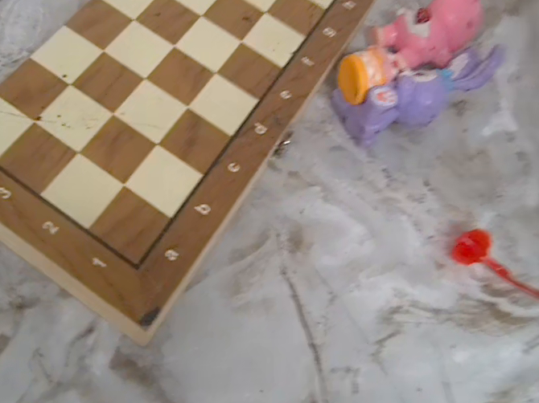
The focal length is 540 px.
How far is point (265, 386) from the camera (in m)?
0.242
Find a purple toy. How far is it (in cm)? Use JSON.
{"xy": [406, 101], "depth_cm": 28.1}
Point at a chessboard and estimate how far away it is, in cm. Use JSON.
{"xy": [106, 158], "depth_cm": 24.5}
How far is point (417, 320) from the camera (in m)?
0.266
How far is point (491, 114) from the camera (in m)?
0.330
